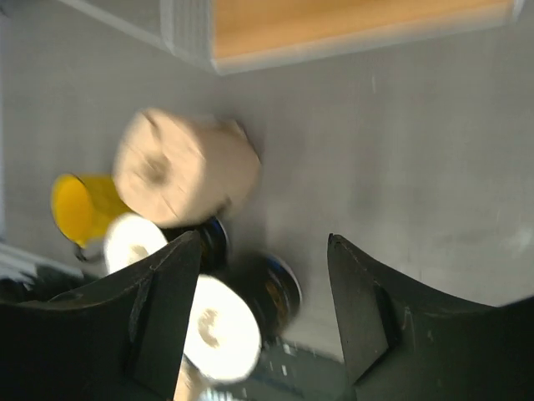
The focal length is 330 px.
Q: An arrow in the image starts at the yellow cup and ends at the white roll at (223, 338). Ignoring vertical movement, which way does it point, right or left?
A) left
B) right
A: B
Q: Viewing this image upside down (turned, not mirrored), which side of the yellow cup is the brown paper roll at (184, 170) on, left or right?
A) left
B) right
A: A
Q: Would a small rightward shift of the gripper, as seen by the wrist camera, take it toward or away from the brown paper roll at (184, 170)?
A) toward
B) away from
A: B
